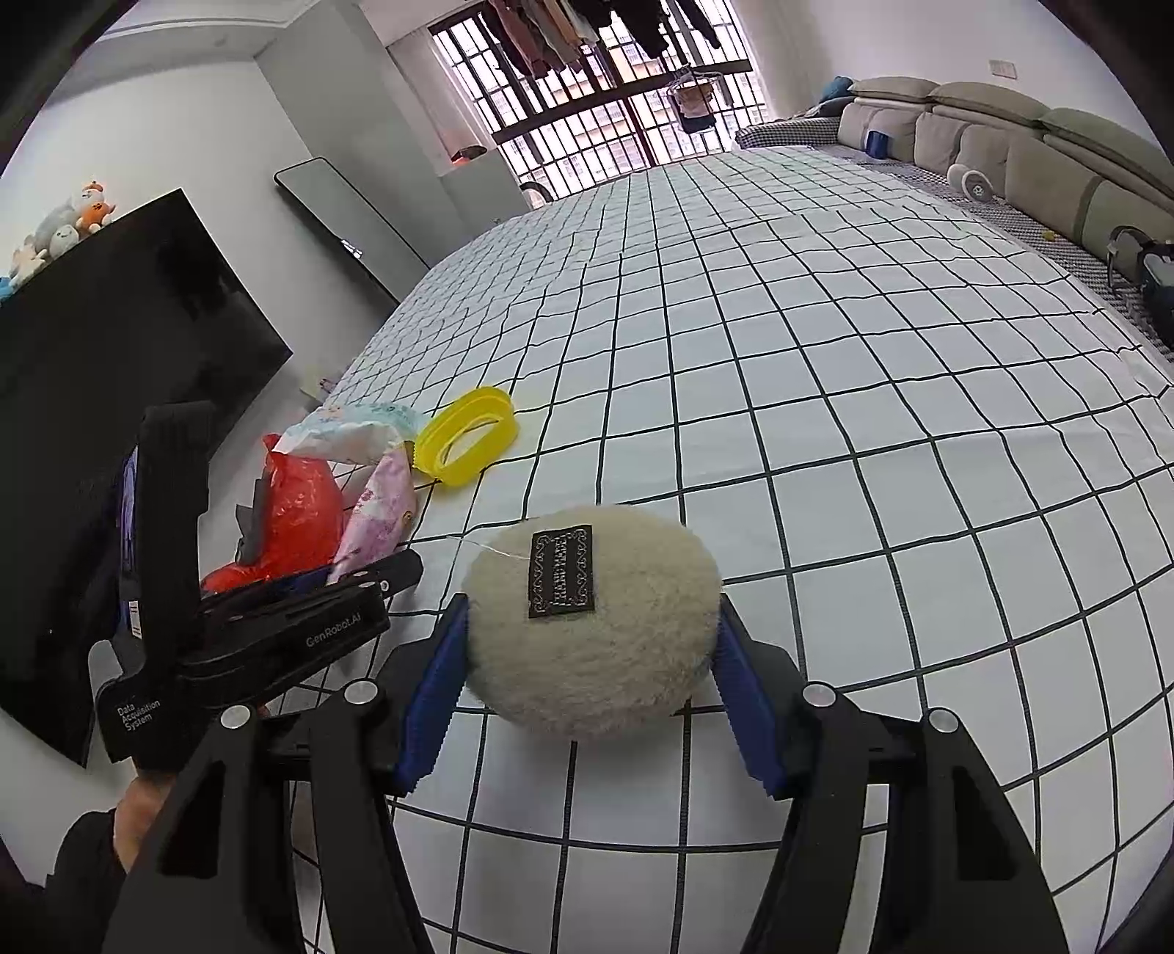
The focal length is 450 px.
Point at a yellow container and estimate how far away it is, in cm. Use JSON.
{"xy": [486, 405], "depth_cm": 29.5}
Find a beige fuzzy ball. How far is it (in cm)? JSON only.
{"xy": [625, 664], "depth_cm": 10.3}
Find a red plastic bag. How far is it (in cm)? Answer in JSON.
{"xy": [303, 514], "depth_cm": 23.0}
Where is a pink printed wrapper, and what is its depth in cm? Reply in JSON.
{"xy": [381, 518], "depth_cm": 23.6}
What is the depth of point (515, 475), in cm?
24.8
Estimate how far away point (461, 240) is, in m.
1.984
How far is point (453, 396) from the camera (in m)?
0.352
